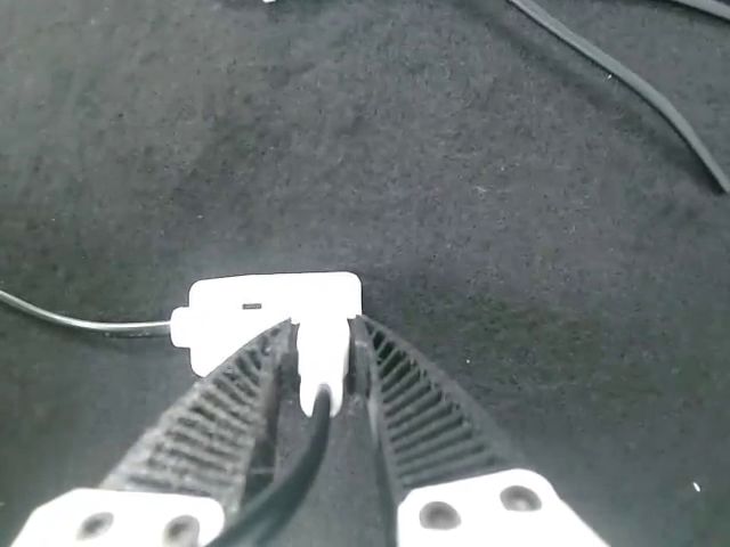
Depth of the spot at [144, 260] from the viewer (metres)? The depth is 0.169 m.
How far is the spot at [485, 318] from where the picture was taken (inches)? The depth is 6.4 in.
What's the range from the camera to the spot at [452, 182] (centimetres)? The spot at [452, 182] sits about 16.6 cm away.
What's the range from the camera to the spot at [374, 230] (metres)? It's 0.166 m away.
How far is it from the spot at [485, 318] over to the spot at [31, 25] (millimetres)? About 182 mm apart.
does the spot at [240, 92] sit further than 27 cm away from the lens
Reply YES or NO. NO.
